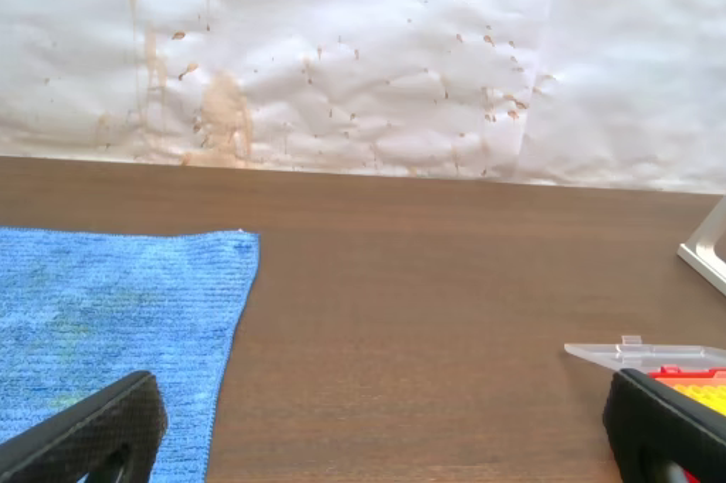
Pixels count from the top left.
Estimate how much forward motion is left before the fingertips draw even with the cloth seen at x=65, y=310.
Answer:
19.1 centimetres
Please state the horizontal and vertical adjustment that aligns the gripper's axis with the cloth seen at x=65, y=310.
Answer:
24.2 centimetres to the left, 13.2 centimetres down
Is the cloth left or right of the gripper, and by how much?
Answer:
24.2 centimetres to the left
